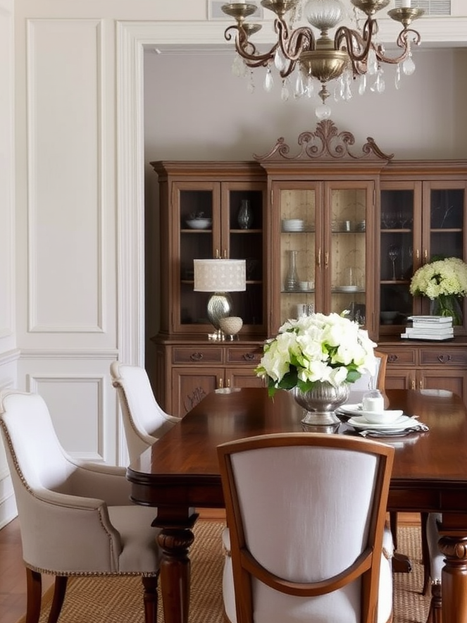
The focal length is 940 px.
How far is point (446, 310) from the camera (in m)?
5.449
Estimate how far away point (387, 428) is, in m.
3.107
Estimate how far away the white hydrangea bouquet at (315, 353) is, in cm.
297.3
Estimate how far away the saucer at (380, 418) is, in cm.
316.0
